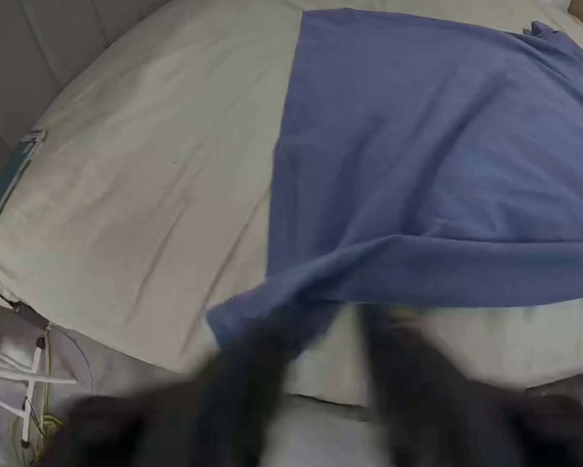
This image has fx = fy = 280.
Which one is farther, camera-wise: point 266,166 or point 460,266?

Point 266,166.

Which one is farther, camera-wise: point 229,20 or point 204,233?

Point 229,20.

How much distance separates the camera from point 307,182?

About 213 millimetres.

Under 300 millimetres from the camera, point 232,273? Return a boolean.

True

